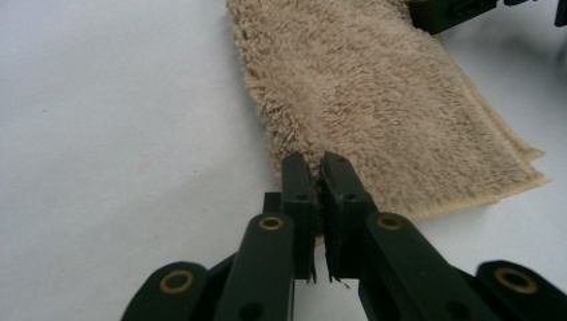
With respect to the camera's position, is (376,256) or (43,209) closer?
(376,256)

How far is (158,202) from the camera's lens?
0.359 ft

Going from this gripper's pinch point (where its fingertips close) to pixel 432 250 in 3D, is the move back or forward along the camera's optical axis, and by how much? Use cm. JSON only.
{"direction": "back", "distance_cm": 5.5}

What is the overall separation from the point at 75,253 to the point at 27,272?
13mm

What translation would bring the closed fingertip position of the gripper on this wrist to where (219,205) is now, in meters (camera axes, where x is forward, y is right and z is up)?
(0.002, -0.035, -0.010)

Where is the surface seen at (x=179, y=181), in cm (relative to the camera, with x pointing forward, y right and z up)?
(11.4, -4.1, -0.8)

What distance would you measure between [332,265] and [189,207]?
0.197ft

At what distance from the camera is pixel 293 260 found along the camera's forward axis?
2.49 inches

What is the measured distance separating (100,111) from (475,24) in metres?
0.238

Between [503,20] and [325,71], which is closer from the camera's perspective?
[325,71]

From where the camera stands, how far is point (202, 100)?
12.9 cm

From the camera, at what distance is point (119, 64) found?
0.410ft

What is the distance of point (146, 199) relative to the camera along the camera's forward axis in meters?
0.109

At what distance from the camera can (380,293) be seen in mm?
67

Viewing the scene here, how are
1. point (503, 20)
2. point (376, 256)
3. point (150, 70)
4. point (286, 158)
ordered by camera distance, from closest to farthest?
point (376, 256), point (286, 158), point (150, 70), point (503, 20)

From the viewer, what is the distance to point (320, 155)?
104 mm

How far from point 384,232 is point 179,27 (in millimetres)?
132

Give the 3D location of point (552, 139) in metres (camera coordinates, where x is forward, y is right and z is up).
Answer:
(0.179, 0.167, 0.013)

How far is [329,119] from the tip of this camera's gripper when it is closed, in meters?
0.026

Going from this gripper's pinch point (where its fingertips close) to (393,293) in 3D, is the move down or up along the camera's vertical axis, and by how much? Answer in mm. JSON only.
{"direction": "down", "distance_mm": 18}

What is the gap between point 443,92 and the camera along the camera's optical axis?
0.460ft

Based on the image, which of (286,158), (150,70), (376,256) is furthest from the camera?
(150,70)

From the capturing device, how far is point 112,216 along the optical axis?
0.104m

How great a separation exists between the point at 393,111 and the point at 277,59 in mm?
55

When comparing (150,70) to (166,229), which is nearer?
(166,229)

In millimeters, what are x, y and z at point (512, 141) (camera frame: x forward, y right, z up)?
(138, 109, 9)

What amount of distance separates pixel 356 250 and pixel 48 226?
0.101m
